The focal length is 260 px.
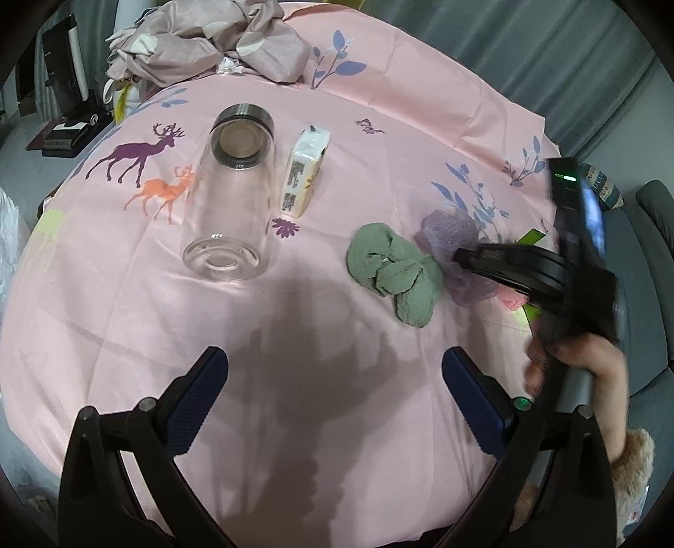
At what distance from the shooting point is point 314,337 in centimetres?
18.4

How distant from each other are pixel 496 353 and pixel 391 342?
5.74 inches

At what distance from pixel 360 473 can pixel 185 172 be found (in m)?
0.299

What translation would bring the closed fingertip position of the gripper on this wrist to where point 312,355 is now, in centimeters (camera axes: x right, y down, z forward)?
(-1.7, 2.2, 4.6)

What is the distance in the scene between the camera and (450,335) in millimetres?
231

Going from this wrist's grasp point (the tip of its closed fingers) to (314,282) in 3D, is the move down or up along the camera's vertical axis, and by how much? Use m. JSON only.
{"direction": "up", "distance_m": 0.030}

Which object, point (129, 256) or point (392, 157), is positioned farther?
point (392, 157)

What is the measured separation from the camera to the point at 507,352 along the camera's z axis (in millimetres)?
253

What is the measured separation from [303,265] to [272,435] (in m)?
0.133

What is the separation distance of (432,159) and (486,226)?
0.159m

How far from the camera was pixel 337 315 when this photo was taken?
0.200 metres

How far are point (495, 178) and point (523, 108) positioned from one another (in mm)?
270

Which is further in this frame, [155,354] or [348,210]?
[348,210]

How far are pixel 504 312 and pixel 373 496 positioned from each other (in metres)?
0.268

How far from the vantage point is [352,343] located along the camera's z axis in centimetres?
19.2

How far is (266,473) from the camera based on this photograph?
0.124 meters

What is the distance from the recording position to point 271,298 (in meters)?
0.187

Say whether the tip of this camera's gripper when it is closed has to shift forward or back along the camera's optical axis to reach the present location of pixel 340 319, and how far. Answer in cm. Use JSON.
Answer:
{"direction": "forward", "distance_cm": 6.8}

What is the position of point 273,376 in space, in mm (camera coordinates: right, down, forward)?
(-42, 67, 159)

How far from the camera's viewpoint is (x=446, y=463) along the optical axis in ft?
0.527

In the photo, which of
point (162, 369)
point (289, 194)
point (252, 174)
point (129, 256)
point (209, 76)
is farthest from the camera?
point (209, 76)

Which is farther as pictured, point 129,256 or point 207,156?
point 207,156

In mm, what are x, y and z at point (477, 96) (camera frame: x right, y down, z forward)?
(344, -440, 452)

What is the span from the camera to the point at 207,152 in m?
0.221

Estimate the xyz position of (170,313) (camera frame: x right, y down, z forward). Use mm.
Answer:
(-114, 26, 149)

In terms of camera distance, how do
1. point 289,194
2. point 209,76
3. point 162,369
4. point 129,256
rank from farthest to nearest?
point 209,76 → point 289,194 → point 129,256 → point 162,369

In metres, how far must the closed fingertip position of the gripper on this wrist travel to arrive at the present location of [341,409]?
0.067
